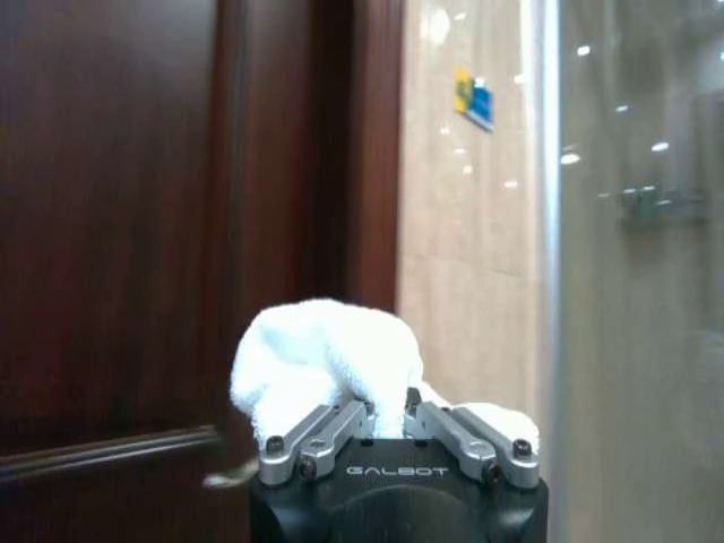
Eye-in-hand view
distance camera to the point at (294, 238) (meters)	0.520
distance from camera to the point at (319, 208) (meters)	0.540
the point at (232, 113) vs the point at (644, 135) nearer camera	point at (232, 113)
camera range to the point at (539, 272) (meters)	0.846
